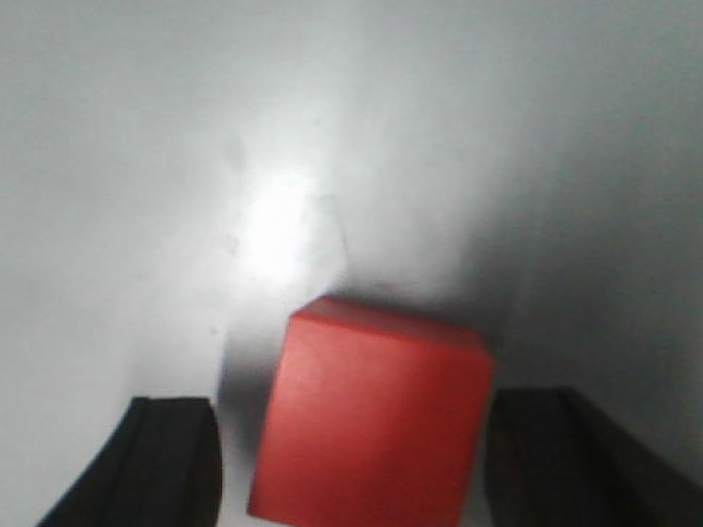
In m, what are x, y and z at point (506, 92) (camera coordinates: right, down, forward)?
(0.034, -0.038, 0.159)

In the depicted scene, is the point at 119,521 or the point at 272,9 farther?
the point at 272,9

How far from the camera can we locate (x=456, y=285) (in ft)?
0.528

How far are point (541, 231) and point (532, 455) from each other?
7.1 cm

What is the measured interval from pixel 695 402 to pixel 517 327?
1.52 inches

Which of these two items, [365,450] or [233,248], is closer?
[365,450]

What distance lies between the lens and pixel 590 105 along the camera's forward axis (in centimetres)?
15.6

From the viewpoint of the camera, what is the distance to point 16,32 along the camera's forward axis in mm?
177

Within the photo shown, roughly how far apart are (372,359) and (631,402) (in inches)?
2.72

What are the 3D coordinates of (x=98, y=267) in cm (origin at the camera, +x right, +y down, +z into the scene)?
(-6.2, 0.1, 17.6)

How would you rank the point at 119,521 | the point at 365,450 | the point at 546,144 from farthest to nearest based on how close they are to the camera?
the point at 546,144, the point at 365,450, the point at 119,521

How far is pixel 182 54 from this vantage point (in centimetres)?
17.0

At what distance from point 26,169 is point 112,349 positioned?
0.162ft

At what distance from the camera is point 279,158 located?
0.548 feet

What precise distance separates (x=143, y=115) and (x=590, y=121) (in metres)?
0.103

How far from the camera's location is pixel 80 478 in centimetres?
9.4

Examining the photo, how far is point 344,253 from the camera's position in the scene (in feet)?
0.543

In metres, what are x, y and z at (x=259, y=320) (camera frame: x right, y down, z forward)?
(-0.022, 0.013, 0.169)

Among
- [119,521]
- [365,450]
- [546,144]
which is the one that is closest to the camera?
[119,521]

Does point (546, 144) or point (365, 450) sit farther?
point (546, 144)

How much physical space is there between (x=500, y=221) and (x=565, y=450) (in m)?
0.071

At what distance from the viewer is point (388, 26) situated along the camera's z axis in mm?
162

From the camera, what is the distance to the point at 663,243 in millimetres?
153
